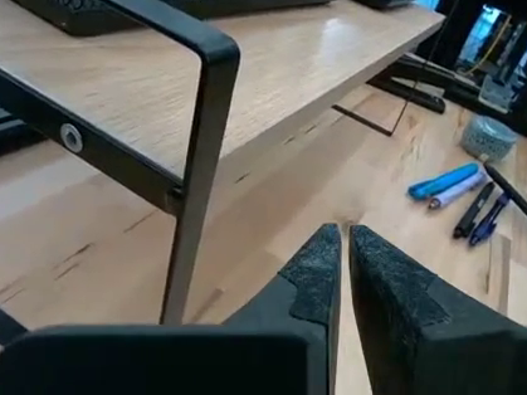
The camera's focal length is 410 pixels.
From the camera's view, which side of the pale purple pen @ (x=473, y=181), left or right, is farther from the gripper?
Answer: right
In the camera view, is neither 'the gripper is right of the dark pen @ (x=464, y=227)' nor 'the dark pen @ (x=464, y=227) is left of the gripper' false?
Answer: no
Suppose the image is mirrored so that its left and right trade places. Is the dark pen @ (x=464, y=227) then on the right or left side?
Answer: left
